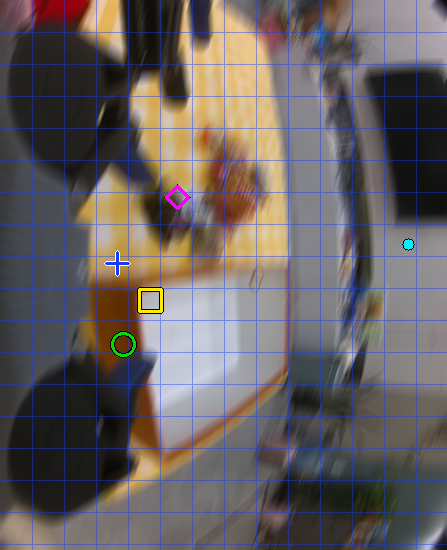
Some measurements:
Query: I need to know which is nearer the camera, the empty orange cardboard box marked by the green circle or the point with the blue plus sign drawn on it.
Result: the empty orange cardboard box marked by the green circle
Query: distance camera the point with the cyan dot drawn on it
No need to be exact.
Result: 134 cm
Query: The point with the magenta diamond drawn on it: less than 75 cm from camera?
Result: yep
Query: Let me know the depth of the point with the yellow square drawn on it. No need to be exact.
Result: 35 cm
